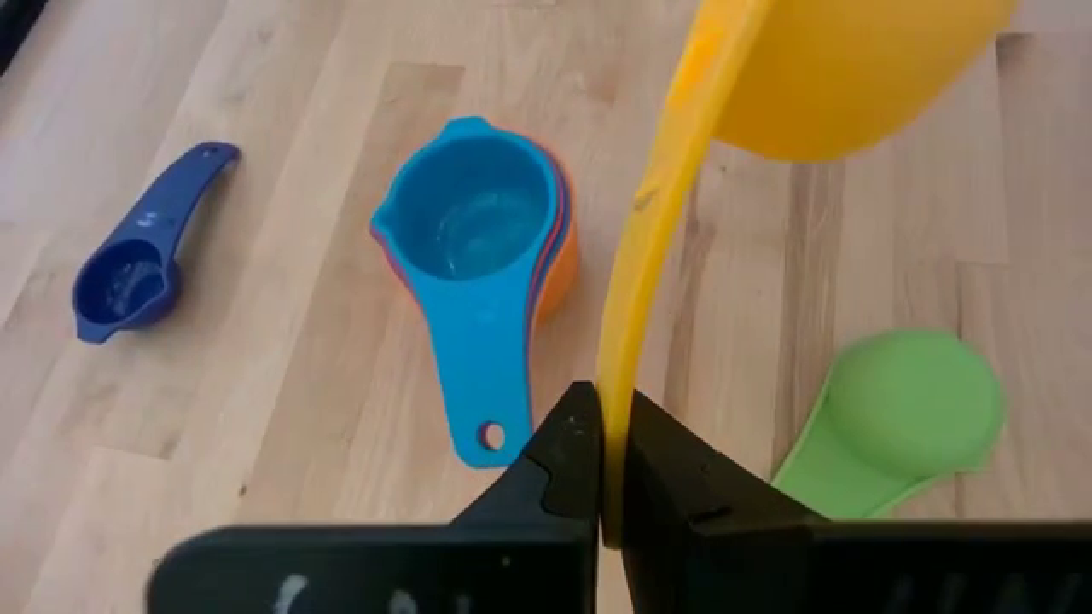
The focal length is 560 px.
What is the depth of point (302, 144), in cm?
33.2
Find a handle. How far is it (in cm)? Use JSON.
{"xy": [157, 219], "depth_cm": 30.4}
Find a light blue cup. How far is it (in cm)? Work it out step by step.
Pixel: (464, 219)
Opposite edges: (443, 395), (477, 118)
Apparent size = √((477 − 443)² + (395 − 118)²) = 279 px
Physical size ≈ 11.9 cm
Distance from the camera = focal length × physical size ÷ apparent size = 560 × 11.9 ÷ 279 = 23.9 cm
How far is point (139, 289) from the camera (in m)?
0.306
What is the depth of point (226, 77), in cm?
36.1
